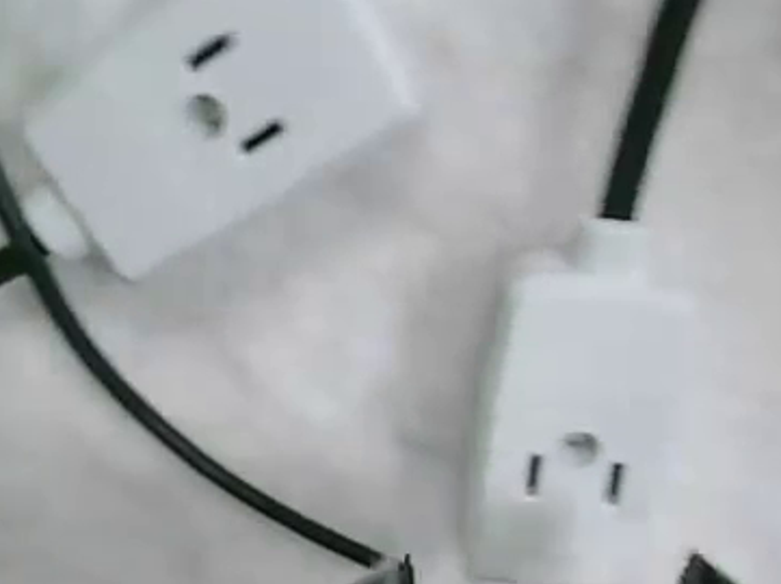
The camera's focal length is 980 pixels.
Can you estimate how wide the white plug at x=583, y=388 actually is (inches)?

Measured across, the white plug at x=583, y=388 comes to 1.1 inches.

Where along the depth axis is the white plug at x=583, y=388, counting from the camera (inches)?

In this image, the depth of the white plug at x=583, y=388 is roughly 5.7 inches.

